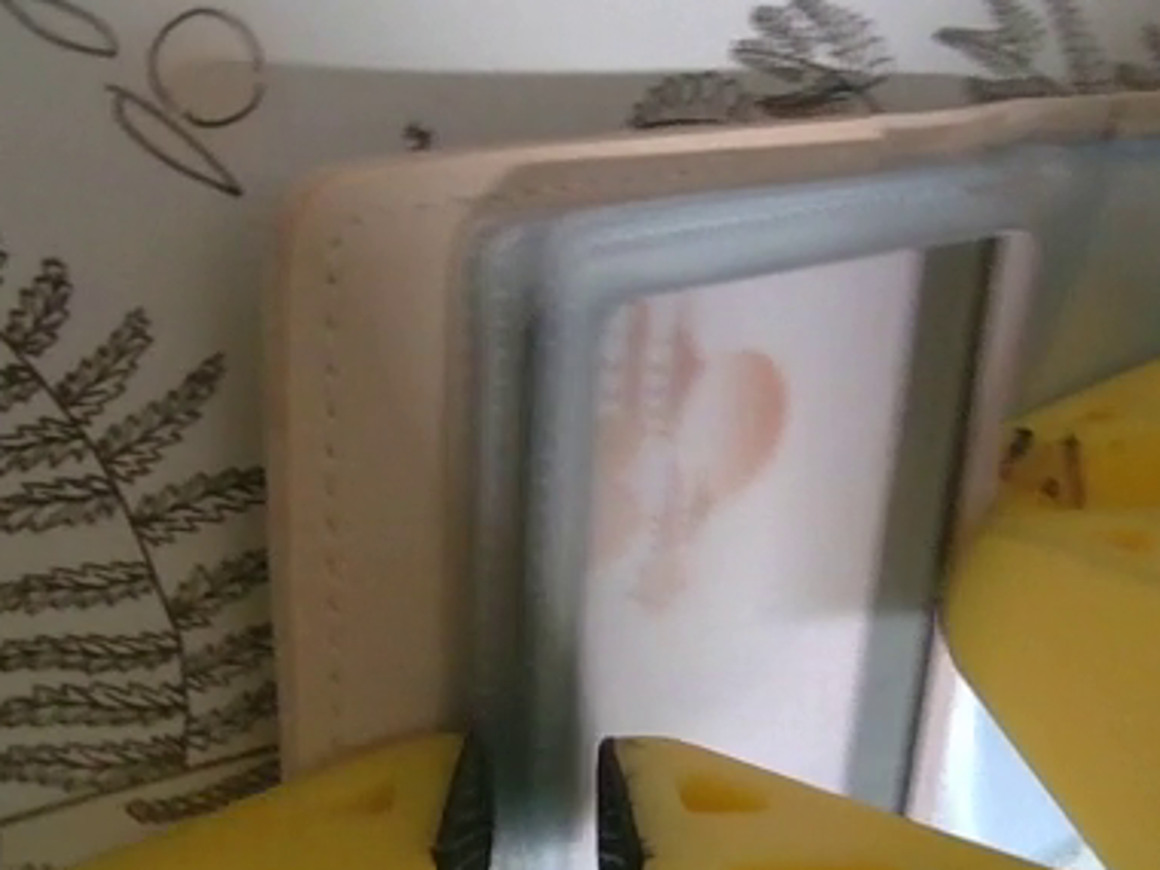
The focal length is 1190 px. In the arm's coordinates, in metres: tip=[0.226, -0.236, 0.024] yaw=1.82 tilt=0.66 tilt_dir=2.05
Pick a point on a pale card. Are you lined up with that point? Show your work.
Pale card: at (755, 450)
Going straight down, the gripper lands at: (543, 791)
Offset right in the picture ≈ 0.021 m
Offset up in the picture ≈ 0.023 m
Picture right, in the arm's axes = (cos(yaw), sin(yaw)) = (cos(1.82), sin(1.82)) = (-0.247, 0.969)
Picture up, in the arm's axes = (-sin(yaw), cos(yaw)) = (-0.969, -0.247)
Move = offset right × picture right + offset up × picture up = 0.021 × (-0.247, 0.969) + 0.023 × (-0.969, -0.247) = (-0.027, 0.015) m
New position = tip + move = (0.226, -0.236) + (-0.027, 0.015) = (0.199, -0.221) m
Distance to move = √((-0.027)² + 0.015²) = 0.031 m
Lined up (within 0.02 m)? 0.031 ≥ 0.02, so no
